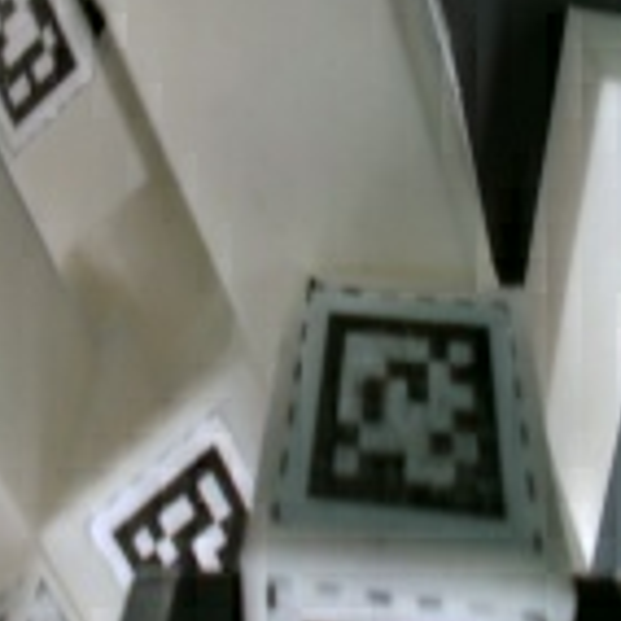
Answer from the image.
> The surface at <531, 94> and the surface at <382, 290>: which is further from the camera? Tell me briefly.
The surface at <531, 94> lies farther out.
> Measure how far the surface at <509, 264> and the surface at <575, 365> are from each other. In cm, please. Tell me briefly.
The distance is about 3.2 cm.
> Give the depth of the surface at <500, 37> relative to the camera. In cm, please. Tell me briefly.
Depth: 18.4 cm.
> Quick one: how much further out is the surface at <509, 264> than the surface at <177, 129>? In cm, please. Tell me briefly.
Depth difference is 11.6 cm.
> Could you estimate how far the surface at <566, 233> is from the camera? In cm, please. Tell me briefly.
Around 17.5 cm.
